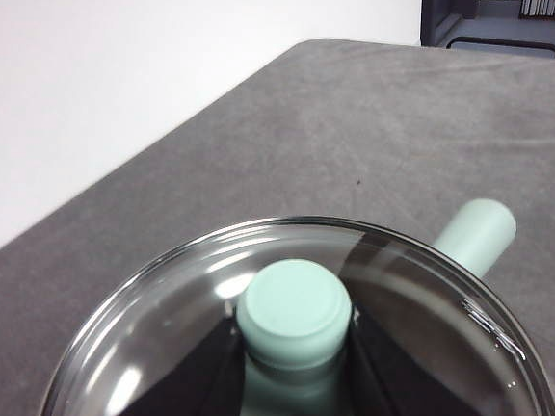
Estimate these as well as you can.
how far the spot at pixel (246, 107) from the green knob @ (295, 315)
22.2 inches
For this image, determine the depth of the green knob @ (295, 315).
4.2 inches
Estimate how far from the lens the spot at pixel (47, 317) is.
15.1 inches
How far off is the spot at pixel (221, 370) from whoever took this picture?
3.4 inches
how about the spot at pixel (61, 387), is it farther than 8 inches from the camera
No
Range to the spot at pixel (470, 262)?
8.6 inches
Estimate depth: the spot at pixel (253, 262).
7.5 inches
